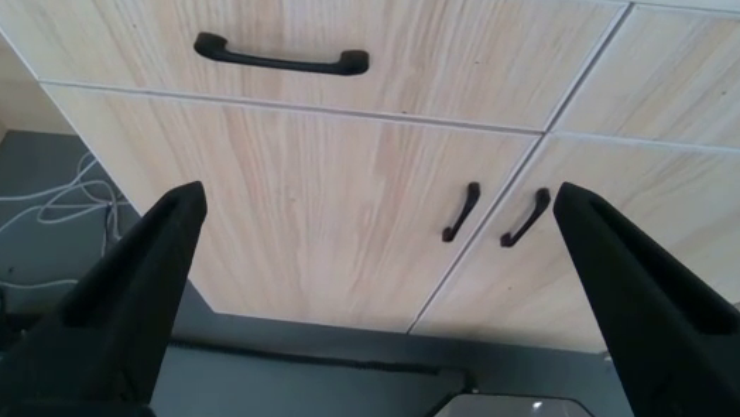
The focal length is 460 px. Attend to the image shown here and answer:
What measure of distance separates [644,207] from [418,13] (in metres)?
0.349

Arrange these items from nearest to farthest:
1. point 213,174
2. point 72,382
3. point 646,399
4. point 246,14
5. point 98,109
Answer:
point 72,382 → point 646,399 → point 246,14 → point 98,109 → point 213,174

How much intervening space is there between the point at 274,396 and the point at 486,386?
0.464 meters

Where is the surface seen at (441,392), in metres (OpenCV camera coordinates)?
(0.155, 0.400, 1.030)

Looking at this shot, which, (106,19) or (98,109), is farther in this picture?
(98,109)

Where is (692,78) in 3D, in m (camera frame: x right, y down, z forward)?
(0.230, -0.093, 0.347)

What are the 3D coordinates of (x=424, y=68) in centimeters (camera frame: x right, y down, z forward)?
(4.0, -10.4, 35.4)

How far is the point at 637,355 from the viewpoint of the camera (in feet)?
0.329

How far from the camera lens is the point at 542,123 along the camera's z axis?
401 mm

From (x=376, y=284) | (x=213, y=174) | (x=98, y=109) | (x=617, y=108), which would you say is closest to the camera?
(x=617, y=108)

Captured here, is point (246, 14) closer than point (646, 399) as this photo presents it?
No

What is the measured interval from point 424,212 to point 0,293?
1.001 m

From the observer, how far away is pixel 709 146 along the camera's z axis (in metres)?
0.414

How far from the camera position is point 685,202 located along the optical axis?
49.7cm

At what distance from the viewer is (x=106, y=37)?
0.346m

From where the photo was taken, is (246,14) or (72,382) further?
(246,14)

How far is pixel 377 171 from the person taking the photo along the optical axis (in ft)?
1.581

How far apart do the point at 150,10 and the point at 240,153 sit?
0.554ft

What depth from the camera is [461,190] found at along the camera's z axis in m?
0.503

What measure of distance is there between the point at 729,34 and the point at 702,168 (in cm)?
16.8

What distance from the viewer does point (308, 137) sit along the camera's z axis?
1.435 ft

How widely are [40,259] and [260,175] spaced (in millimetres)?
846

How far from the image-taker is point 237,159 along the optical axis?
47.6 cm
